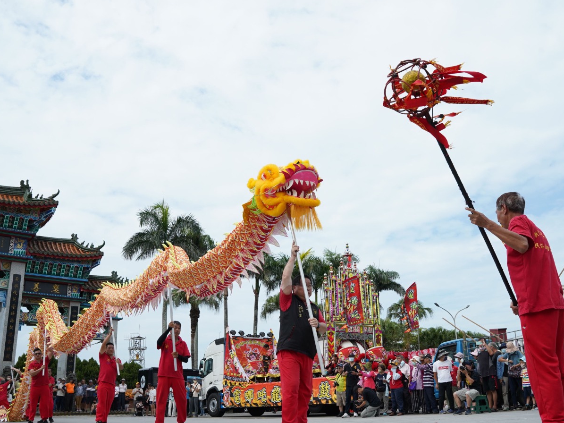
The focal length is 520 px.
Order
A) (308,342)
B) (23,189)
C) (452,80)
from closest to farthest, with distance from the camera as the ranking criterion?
(452,80) < (308,342) < (23,189)

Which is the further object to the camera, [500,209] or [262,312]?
[262,312]

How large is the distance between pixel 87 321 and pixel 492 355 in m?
10.1

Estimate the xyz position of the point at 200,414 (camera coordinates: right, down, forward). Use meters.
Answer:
(-3.28, 8.16, 21.12)

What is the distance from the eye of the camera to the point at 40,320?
54.9 feet

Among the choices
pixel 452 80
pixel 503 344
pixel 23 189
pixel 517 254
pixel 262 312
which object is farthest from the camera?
pixel 262 312

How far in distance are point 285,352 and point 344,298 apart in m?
23.5

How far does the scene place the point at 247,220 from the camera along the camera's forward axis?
7.26m

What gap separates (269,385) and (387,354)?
19.1ft

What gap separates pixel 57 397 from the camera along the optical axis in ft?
82.1

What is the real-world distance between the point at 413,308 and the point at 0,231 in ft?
70.6

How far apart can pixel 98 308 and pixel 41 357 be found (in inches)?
65.6

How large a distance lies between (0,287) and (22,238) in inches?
103

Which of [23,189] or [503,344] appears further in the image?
[23,189]

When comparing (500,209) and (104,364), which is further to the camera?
(104,364)

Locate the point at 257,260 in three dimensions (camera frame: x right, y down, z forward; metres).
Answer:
(-0.35, 0.72, 7.68)

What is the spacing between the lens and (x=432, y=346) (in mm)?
46851

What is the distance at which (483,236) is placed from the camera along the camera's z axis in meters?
4.53

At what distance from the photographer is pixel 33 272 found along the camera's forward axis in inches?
1122

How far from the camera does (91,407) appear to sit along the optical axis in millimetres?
26399

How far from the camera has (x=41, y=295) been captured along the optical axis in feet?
93.7

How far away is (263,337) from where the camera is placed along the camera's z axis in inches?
744

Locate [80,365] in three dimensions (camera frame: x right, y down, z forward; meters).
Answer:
(-15.68, 11.96, 41.10)
